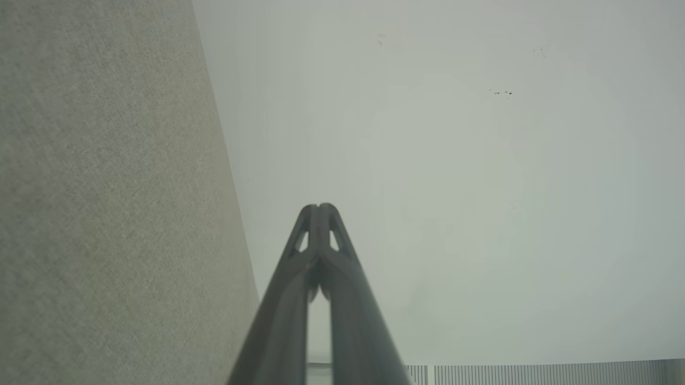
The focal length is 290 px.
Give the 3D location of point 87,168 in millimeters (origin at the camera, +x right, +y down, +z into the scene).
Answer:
(-143, -13, 153)

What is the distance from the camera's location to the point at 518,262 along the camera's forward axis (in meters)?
0.87

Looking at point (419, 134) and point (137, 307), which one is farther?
point (419, 134)

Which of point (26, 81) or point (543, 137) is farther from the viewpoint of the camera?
point (543, 137)

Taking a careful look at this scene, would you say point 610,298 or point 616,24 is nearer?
point 616,24

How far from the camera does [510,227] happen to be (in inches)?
31.11

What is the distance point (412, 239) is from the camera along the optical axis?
0.82 m

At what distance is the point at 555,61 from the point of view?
558mm

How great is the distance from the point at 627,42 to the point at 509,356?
1.04 meters

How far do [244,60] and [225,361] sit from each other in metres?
0.50

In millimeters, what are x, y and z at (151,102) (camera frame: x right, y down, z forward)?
(-143, -67, 209)

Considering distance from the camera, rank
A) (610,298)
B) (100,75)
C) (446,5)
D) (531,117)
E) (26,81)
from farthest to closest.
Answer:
(610,298), (531,117), (446,5), (100,75), (26,81)

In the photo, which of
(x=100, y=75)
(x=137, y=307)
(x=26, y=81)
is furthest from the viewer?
(x=137, y=307)

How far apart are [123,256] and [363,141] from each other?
525 millimetres

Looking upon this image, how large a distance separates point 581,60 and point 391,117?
37.3 centimetres

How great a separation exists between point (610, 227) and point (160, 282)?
40.58 inches

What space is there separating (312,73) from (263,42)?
0.344 ft

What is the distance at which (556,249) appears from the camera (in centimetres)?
84.1

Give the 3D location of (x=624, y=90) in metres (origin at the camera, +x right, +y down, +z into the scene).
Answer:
(0.575, -0.208, 0.588)

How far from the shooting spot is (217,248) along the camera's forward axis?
0.33m

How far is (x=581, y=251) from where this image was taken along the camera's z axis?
0.84 meters

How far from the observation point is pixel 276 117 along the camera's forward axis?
606 mm

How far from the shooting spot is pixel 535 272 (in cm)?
89.6
